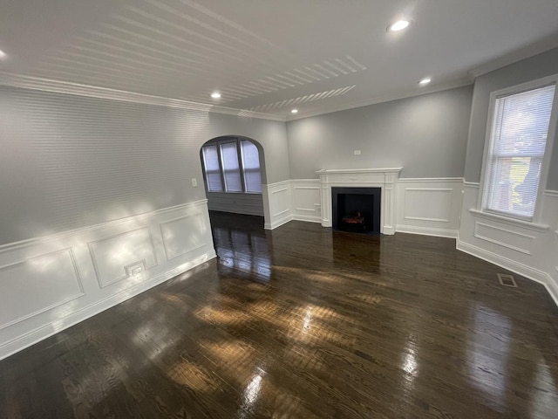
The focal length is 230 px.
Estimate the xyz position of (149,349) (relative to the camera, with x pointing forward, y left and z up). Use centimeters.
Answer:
(211, 117, -127)

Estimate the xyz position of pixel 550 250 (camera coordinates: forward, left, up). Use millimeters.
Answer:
(2539, -2958, -442)

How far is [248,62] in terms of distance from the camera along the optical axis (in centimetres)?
225

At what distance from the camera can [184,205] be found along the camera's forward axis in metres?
3.59

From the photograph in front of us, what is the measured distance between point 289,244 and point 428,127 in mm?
3129

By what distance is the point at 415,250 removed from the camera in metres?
3.70

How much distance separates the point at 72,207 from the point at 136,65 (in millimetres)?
1644

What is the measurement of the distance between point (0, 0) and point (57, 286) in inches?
95.9

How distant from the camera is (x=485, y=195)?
3203 mm

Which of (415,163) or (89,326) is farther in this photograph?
(415,163)

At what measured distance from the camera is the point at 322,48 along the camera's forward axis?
210 cm

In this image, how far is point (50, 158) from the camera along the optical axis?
2340 millimetres

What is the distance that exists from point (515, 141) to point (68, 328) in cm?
554

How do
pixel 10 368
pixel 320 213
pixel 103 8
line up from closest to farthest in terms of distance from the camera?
pixel 103 8 → pixel 10 368 → pixel 320 213

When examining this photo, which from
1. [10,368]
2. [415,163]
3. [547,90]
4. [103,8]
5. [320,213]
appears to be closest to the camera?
[103,8]

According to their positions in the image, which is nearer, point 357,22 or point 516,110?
point 357,22

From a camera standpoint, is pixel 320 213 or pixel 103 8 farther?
pixel 320 213

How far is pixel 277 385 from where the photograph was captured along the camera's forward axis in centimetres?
168

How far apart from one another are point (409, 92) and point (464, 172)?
1572 mm

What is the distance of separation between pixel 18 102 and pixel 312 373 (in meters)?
3.46

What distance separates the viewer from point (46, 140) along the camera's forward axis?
2.30 metres

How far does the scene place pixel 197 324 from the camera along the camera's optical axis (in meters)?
2.39

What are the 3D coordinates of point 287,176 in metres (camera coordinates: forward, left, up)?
(5.66, -0.20, 0.79)
